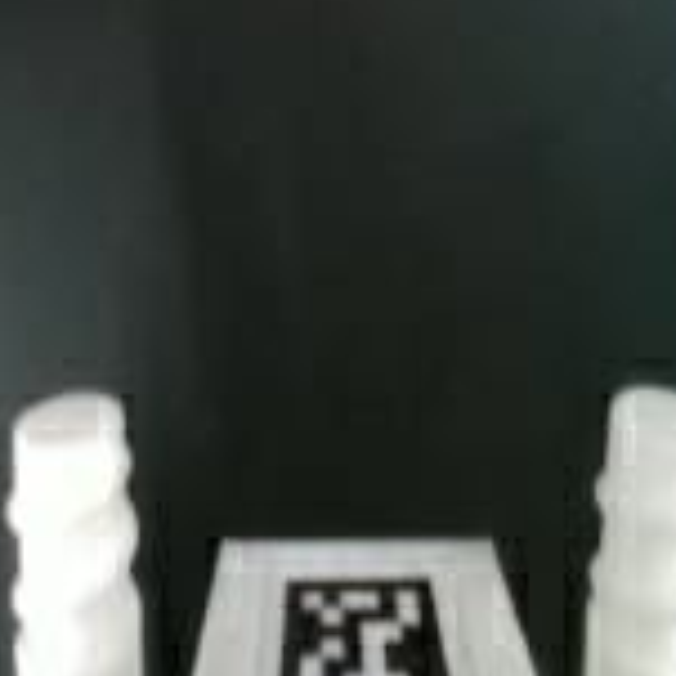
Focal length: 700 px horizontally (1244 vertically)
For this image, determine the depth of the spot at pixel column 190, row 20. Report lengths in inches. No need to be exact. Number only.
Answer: 4
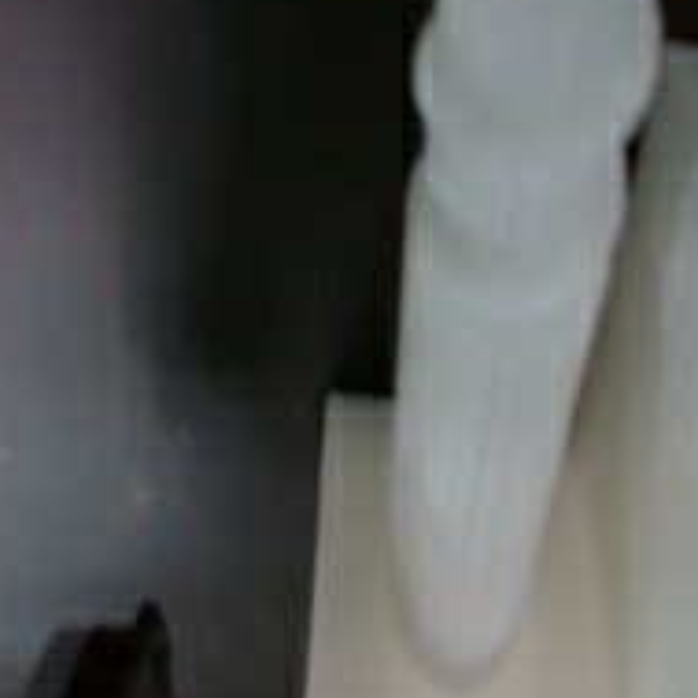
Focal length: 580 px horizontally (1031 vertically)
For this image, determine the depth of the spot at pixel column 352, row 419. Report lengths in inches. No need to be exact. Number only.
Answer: 3
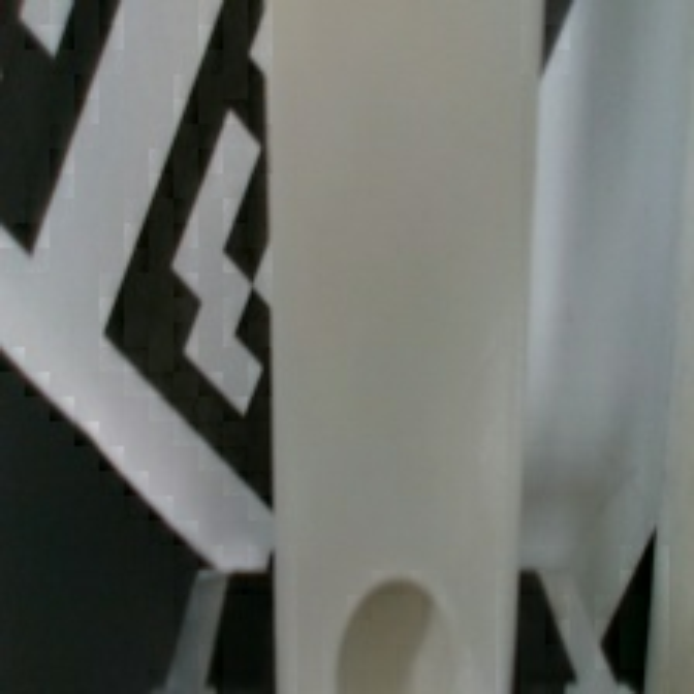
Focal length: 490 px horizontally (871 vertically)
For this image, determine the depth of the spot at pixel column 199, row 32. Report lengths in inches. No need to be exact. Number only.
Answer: 3
